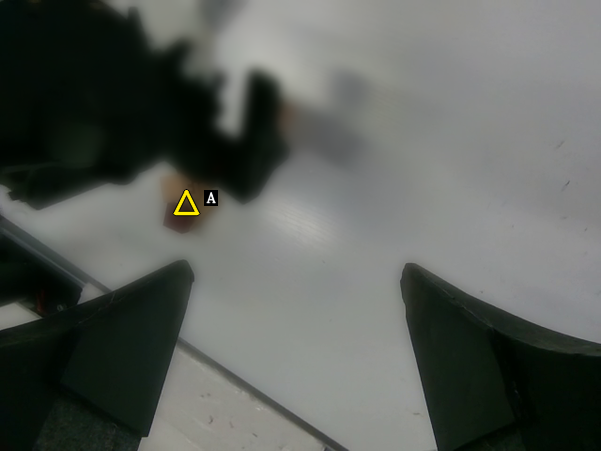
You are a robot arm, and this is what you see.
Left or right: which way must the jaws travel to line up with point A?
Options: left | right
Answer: left
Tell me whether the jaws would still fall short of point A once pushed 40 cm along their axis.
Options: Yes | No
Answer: No
